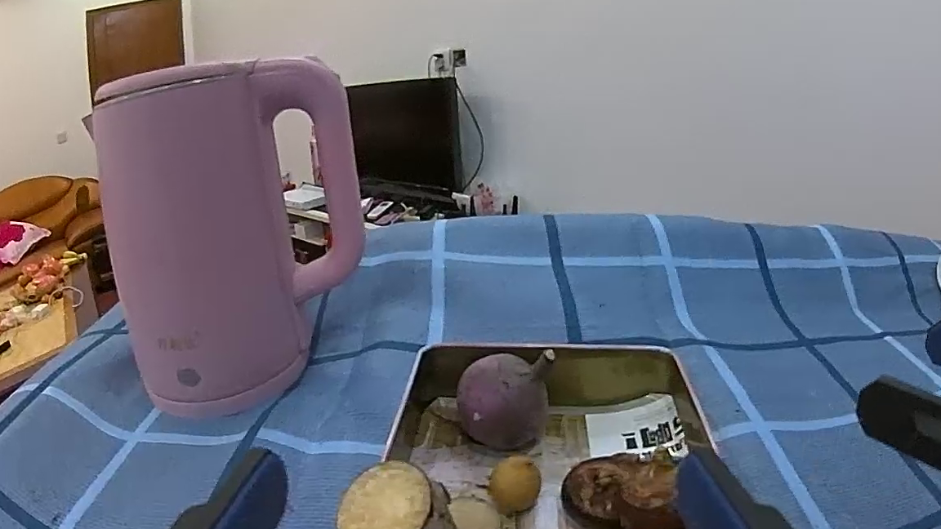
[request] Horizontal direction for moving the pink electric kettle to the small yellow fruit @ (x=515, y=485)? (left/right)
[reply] right
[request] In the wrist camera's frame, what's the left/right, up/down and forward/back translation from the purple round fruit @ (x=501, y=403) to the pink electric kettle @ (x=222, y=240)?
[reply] left 16.9 centimeters, up 9.1 centimeters, forward 2.5 centimeters
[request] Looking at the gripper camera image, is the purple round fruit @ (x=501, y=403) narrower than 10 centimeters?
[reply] yes
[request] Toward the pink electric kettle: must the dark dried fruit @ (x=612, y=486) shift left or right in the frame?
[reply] left
